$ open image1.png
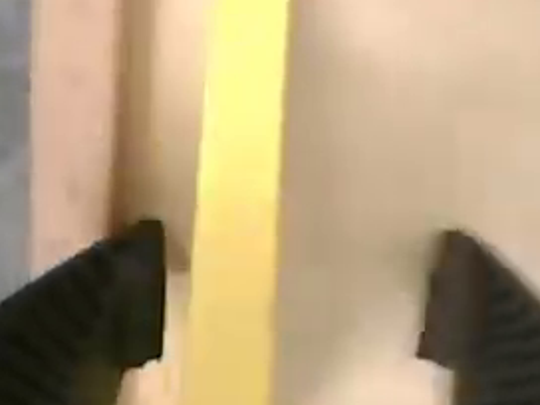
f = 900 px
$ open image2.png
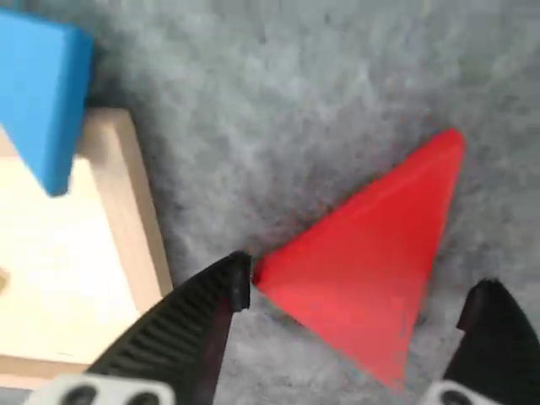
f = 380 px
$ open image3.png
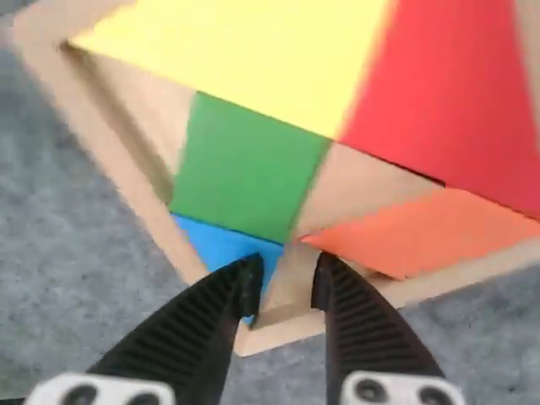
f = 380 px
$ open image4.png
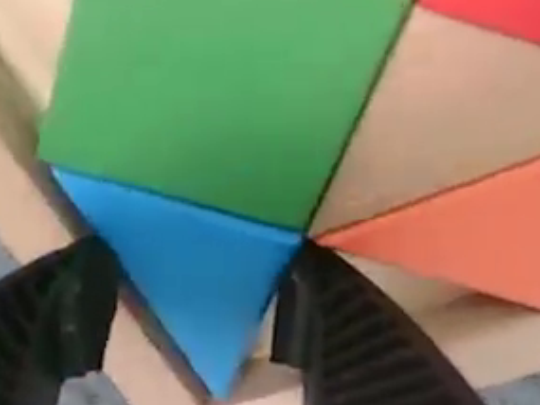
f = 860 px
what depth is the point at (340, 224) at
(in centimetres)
Approx. 12.5 centimetres.
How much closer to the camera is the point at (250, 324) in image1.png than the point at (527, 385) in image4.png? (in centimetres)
2.6 centimetres.
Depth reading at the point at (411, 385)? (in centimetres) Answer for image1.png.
Approx. 15.1 centimetres.
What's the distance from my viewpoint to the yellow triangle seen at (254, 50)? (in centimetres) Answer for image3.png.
Approx. 9.4 centimetres.
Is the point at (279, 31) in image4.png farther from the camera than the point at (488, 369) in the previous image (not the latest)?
Nope.
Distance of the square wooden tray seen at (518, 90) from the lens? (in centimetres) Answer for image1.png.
Approx. 12.7 centimetres.
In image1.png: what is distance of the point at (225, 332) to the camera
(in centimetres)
Approx. 10.9 centimetres.
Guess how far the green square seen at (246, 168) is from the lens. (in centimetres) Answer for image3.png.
Approx. 11.0 centimetres.
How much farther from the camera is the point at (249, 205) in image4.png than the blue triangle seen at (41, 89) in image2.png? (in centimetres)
4.3 centimetres.
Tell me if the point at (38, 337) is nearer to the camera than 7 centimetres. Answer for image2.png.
Nope.
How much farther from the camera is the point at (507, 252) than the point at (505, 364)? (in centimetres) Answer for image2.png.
Approx. 3.0 centimetres.
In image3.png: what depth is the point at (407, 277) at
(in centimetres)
Approx. 12.6 centimetres.
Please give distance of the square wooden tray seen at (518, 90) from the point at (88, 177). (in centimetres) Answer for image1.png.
Approx. 6.2 centimetres.
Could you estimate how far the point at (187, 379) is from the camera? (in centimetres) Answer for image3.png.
Approx. 7.8 centimetres.
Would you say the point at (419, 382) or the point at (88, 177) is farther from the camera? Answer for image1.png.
The point at (419, 382).
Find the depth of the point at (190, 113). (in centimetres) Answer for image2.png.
Approx. 9.5 centimetres.
